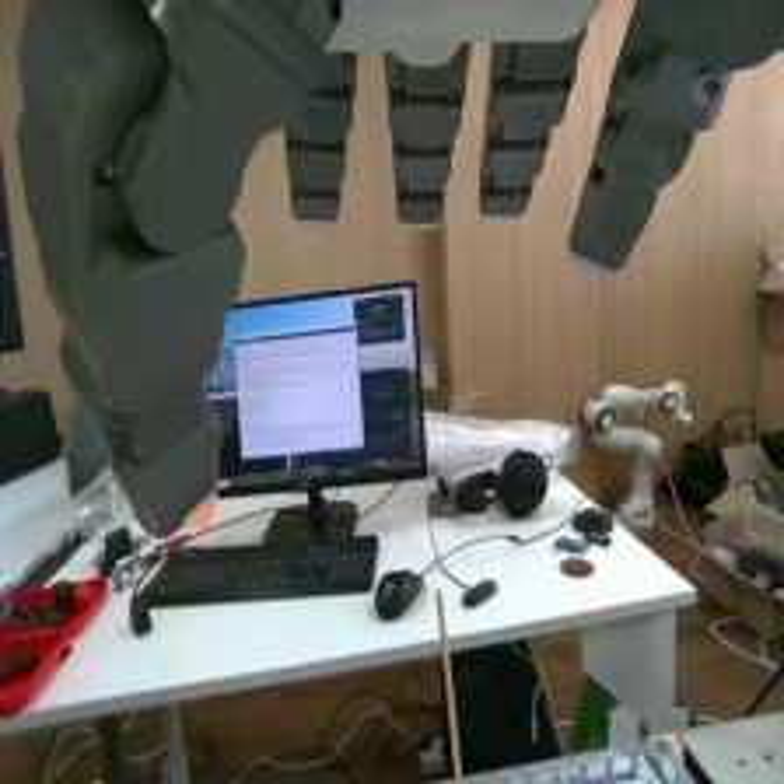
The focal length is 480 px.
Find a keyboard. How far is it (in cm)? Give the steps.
Location: (253, 572)
Edge pixels: (154, 579), (374, 564)
Size in pixels = √((374 - 154)² + (579 - 564)²) = 221 px
Actual size ≈ 43.4 cm
Depth = focal length × actual size / size in pixels = 480 × 43.4 / 221 = 94.3 cm
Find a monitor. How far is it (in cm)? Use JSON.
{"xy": [313, 393], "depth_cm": 106.2}
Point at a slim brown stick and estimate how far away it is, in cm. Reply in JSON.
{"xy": [446, 659], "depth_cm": 35.1}
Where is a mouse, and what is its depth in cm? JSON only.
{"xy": [397, 593], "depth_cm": 78.6}
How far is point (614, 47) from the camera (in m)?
2.640
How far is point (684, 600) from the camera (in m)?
0.764
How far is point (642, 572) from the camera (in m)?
0.826
